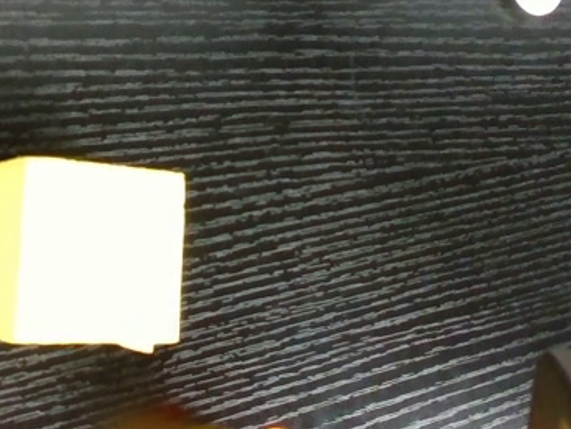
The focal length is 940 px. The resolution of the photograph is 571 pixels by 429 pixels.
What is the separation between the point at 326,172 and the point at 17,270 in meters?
0.11

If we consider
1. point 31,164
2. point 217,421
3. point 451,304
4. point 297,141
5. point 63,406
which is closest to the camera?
point 31,164

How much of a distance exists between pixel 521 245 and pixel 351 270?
2.69 inches

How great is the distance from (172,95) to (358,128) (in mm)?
60

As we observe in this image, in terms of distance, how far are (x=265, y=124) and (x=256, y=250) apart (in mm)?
35

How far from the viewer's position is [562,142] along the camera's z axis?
322 mm

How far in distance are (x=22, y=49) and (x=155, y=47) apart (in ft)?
0.12

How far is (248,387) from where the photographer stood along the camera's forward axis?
248 mm

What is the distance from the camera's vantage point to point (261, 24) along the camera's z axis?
0.854ft

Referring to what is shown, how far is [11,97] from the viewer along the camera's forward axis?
8.64 inches

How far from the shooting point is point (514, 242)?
305mm

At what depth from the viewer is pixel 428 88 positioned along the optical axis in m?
0.29

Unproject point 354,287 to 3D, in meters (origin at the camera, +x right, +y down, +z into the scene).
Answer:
(0.020, 0.021, 0.270)

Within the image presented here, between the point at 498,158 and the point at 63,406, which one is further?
the point at 498,158

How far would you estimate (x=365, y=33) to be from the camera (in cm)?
28.0

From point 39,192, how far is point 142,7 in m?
0.08

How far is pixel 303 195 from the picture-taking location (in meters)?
0.26

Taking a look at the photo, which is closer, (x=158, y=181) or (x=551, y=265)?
(x=158, y=181)

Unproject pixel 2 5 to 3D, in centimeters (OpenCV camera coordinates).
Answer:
(-6.7, -5.0, 22.0)

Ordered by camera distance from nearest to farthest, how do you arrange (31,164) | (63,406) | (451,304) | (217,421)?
1. (31,164)
2. (63,406)
3. (217,421)
4. (451,304)

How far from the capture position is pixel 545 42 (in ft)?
1.06

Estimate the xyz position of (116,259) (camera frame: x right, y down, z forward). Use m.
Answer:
(-0.035, 0.009, 0.192)

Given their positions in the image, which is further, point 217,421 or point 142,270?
point 217,421
